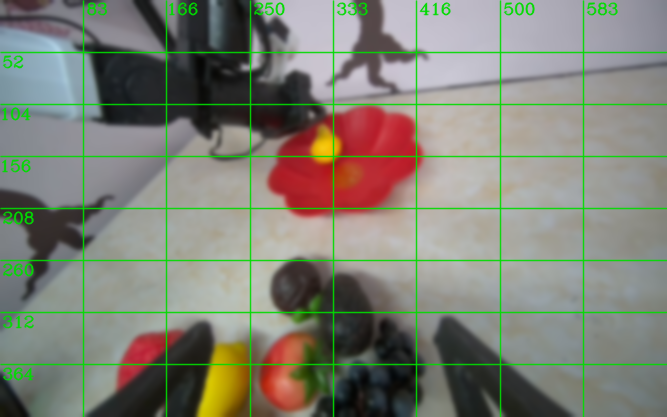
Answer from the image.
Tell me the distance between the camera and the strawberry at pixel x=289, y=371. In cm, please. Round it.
Estimated at 21 centimeters.
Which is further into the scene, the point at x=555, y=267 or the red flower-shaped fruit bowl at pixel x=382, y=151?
The red flower-shaped fruit bowl at pixel x=382, y=151 sits farther back.
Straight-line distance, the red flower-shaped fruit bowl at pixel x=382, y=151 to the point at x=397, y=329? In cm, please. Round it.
roughly 27 centimeters
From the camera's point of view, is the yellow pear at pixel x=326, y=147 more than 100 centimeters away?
No.
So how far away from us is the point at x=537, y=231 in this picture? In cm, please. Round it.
Depth: 27 centimeters.
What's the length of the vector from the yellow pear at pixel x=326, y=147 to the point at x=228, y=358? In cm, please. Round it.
Looks like 31 centimeters.
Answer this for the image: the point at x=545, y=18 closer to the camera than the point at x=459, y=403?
No.
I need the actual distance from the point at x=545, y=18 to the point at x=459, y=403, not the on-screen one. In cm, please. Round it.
roughly 60 centimeters
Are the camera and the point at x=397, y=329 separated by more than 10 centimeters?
Yes.
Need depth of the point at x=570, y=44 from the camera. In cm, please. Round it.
Approximately 42 centimeters.
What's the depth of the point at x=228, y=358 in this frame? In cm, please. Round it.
It's about 23 centimeters away.
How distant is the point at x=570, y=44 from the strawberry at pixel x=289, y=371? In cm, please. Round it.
Best guess: 66 centimeters.
